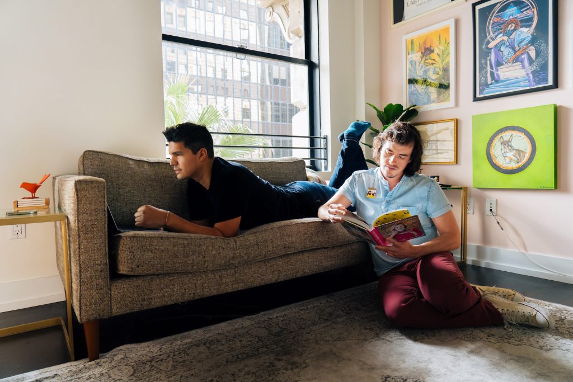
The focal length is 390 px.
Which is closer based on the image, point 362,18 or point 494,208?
point 494,208

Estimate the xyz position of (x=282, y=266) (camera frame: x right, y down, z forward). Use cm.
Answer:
(-2, 36, 182)

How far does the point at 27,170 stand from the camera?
6.74 ft

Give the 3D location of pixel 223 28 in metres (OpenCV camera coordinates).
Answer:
(-0.50, -1.29, 3.05)

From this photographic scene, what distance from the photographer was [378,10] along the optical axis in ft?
11.8

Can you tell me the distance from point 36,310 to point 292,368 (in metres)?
1.51

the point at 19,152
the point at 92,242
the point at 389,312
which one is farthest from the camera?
the point at 19,152

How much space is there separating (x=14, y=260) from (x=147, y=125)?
3.43ft

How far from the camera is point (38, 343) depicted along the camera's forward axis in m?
1.55

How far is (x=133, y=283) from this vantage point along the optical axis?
56.5 inches

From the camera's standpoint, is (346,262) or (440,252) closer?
(440,252)

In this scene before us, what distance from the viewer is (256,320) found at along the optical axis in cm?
167

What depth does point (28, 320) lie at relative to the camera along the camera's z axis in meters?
1.87

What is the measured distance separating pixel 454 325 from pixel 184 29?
259 cm

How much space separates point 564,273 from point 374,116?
6.29ft

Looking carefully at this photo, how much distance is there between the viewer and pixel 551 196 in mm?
2492

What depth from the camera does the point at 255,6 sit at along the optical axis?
3.24m

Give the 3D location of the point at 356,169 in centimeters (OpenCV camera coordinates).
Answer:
(46, -14, 253)

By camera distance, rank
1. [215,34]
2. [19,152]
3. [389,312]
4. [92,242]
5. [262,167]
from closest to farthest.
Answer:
[92,242]
[389,312]
[19,152]
[262,167]
[215,34]

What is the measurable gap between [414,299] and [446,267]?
0.19m

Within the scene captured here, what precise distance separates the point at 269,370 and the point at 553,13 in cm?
268

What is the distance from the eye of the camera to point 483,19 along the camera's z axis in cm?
278
